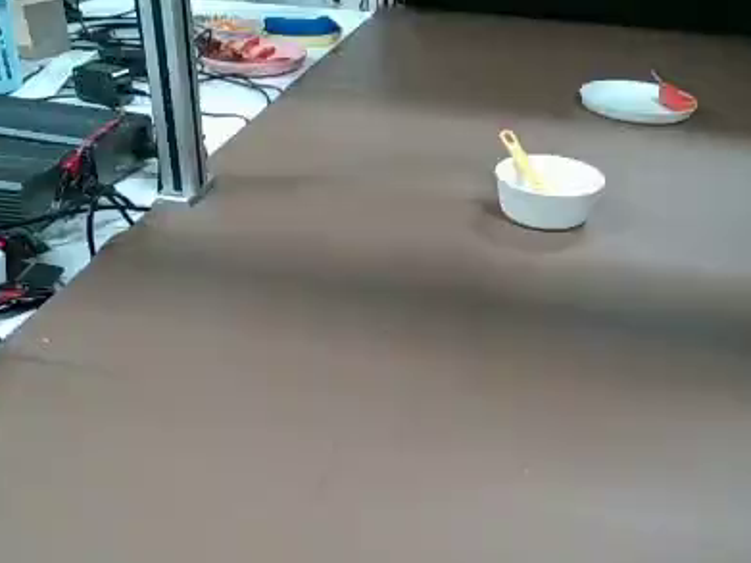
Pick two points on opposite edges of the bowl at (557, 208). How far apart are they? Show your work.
Actual size ≈ 10.3 cm
Edges: (498, 192), (596, 192)
Apparent size = 596 - 498 = 98 px
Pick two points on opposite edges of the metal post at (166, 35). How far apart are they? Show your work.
Actual size ≈ 4.8 cm
Edges: (143, 38), (191, 33)
Apparent size = √((191 - 143)² + (38 - 33)²) = 48 px
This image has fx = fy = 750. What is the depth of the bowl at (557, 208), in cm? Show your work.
Distance = focal length · actual size / apparent size = 750 · 10.3 / 98 = 78.8 cm
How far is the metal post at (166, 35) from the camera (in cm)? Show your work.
Distance = focal length · actual size / apparent size = 750 · 4.8 / 48 = 75.0 cm
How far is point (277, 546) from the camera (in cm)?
43.8
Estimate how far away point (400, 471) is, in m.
0.493
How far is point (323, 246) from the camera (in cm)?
75.7
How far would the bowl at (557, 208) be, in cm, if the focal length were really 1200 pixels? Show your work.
Distance = focal length · actual size / apparent size = 1200 · 10.3 / 98 = 126.1 cm
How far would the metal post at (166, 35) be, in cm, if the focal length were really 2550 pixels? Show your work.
Distance = focal length · actual size / apparent size = 2550 · 4.8 / 48 = 255.0 cm
